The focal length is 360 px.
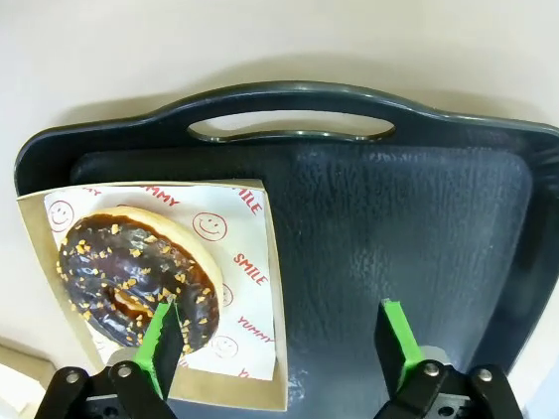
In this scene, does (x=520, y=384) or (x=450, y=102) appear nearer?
(x=450, y=102)

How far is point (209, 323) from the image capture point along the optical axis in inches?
6.42

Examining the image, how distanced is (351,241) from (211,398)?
129mm

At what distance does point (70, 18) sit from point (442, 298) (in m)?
0.251

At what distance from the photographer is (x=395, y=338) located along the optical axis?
108mm

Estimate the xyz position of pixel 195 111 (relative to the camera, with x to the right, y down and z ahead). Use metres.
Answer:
(-0.031, -0.036, 0.126)

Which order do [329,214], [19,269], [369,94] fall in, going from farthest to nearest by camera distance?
[19,269] → [329,214] → [369,94]

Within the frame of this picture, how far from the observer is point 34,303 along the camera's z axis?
239 millimetres

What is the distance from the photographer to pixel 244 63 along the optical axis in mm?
147

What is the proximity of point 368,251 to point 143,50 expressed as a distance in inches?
5.82

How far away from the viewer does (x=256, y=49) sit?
0.144 m

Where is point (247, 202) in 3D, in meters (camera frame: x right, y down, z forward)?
(-0.013, -0.003, 0.151)

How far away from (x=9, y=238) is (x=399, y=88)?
26.9cm

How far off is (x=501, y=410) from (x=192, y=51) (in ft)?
0.568

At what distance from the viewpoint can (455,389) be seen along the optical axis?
85 millimetres

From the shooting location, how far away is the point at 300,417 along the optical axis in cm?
25.8

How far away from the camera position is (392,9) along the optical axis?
0.130m

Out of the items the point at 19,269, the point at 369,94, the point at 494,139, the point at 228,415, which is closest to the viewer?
the point at 369,94

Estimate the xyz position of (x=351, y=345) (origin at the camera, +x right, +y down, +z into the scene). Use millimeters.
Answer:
(46, 85, 212)

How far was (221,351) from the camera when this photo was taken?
0.197 m

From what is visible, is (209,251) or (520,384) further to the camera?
(520,384)

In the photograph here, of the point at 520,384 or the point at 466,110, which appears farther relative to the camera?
the point at 520,384
